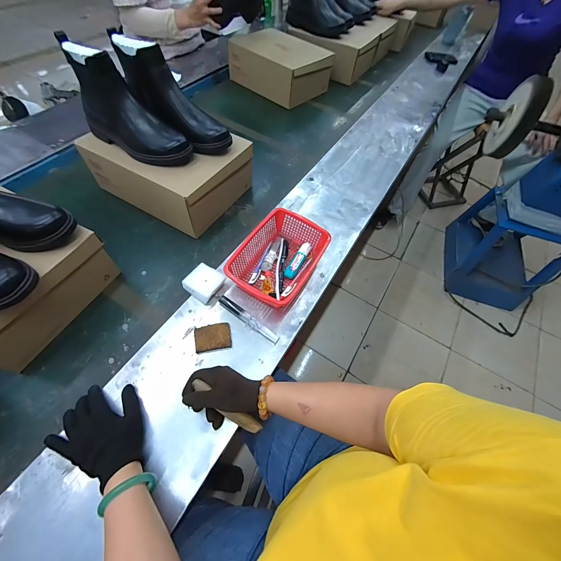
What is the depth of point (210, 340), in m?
0.51
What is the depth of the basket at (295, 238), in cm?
58.9
